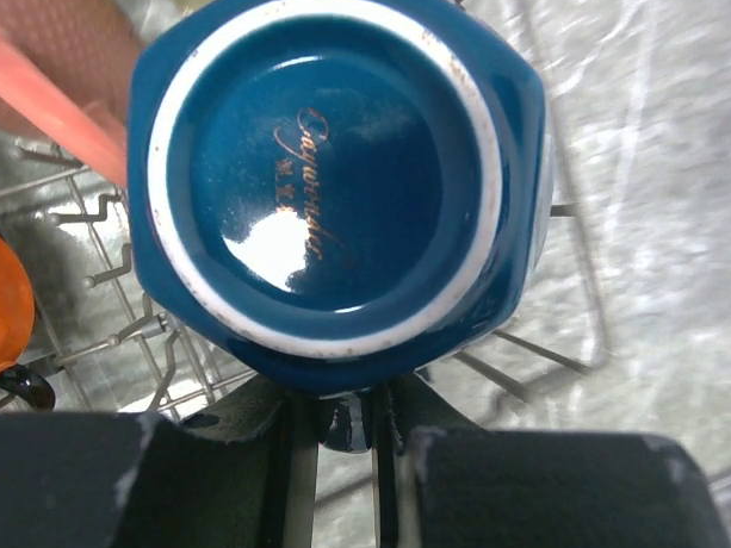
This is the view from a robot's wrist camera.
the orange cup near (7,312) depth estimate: 21.2 centimetres
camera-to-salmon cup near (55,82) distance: 16.6 centimetres
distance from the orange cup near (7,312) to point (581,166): 37.0 centimetres
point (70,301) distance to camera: 27.3 centimetres
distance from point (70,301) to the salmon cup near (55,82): 15.0 centimetres
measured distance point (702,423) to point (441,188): 45.9 centimetres
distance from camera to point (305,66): 7.8 centimetres
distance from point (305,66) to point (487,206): 3.8 centimetres
